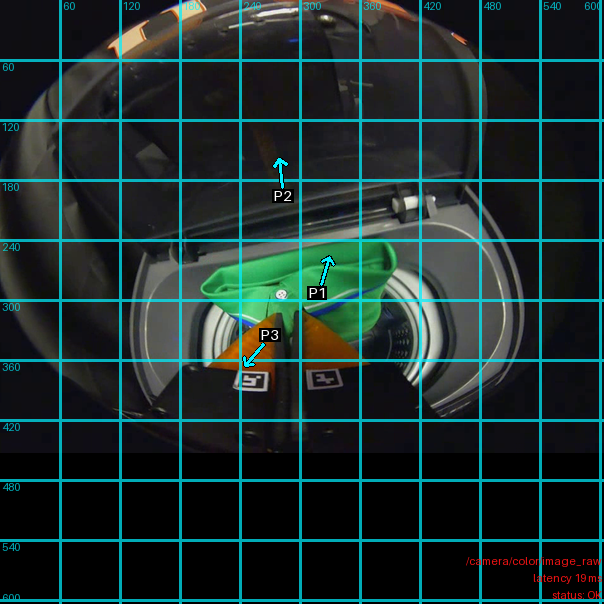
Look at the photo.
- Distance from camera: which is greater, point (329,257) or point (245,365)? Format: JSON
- {"estimate": "point (329,257)"}
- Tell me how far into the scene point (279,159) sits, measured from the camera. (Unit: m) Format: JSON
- {"estimate_m": 0.173}
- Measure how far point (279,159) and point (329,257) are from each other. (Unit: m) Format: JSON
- {"estimate_m": 0.107}
